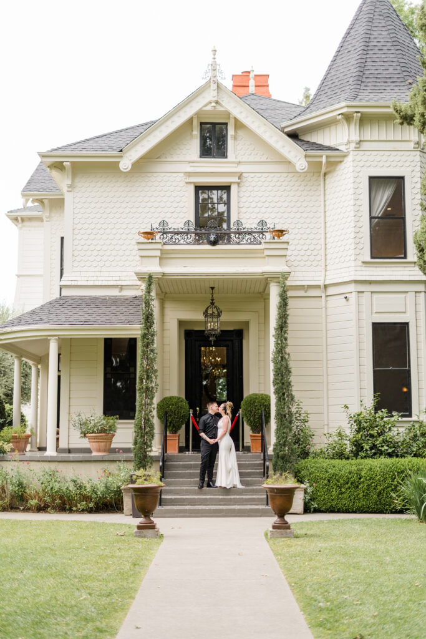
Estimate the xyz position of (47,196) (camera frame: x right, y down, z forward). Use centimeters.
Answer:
(-456, -338, 1970)

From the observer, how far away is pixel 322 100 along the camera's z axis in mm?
17922

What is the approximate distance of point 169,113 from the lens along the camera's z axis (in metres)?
17.2

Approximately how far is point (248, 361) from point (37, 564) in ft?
34.0

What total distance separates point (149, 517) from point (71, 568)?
117 inches

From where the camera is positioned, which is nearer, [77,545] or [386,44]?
[77,545]

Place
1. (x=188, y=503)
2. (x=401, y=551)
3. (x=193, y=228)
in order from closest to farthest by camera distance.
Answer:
(x=401, y=551) < (x=188, y=503) < (x=193, y=228)

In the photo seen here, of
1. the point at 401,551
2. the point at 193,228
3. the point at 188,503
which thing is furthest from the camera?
the point at 193,228

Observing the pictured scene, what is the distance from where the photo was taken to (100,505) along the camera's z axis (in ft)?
46.2

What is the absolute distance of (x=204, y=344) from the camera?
18.2 meters

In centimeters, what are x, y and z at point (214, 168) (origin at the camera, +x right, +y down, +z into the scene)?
(5, -376, 1784)

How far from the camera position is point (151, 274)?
15.2m

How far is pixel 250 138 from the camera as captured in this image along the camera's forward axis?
59.1 feet

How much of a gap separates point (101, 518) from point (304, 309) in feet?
23.4

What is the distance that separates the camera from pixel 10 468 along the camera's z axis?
1524cm

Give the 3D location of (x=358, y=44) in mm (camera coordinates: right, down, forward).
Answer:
(3745, -7079, 18484)

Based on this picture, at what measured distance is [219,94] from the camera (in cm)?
1750

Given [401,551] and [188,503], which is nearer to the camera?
[401,551]

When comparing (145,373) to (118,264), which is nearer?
(145,373)

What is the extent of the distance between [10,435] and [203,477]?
5.19 metres

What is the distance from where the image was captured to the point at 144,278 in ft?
51.0

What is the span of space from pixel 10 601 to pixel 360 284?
11.8 m

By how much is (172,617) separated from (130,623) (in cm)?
42
